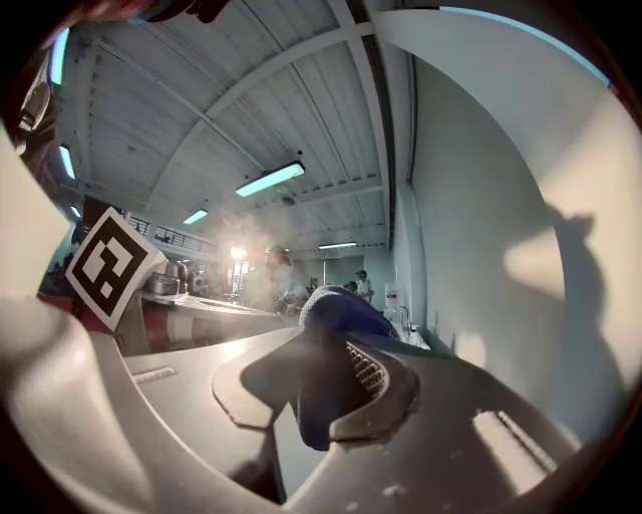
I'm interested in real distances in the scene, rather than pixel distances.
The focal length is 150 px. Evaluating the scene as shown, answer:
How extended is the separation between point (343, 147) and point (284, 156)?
78.8 centimetres

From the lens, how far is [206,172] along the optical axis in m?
1.92

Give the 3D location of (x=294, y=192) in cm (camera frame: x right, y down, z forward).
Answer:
(-44.7, -114.1, 257.6)

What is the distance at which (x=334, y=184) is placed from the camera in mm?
2344

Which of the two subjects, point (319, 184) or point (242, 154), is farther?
point (319, 184)

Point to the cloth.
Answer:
(342, 306)

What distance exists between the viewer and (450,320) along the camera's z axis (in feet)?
2.44

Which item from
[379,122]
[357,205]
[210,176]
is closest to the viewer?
[379,122]

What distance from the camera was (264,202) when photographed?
2.89 meters

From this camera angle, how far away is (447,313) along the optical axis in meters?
0.80

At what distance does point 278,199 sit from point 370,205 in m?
1.82

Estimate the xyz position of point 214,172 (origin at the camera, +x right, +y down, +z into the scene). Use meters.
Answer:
(-1.676, -1.337, 1.951)

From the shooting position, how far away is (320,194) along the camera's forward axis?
247.4 centimetres

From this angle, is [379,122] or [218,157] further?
[218,157]

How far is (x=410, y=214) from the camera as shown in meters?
1.59

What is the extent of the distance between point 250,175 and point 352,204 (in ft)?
6.30

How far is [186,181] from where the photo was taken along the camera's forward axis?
2046mm

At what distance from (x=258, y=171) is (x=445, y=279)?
2.60 meters
